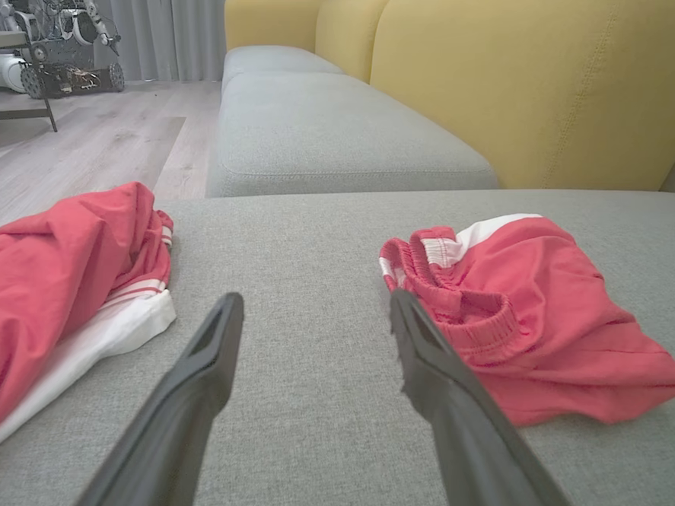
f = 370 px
Operator: What's the depth to point [17, 191]?
Robot: around 49 in
Operator: What's the depth to point [516, 257]?
Robot: around 10 in
Operator: What's the depth to point [256, 63]?
Robot: around 69 in
Operator: What's the depth to point [365, 478]?
Robot: around 7 in
Operator: What's the depth to point [416, 187]?
Robot: around 28 in
Operator: What's the depth to point [282, 456]?
Robot: around 7 in
Operator: What's the as-the-crow-flies distance from point [282, 456] to point [17, 191]?
Robot: around 62 in
Operator: From point [256, 63], how far is point [416, 187]?
Robot: around 55 in
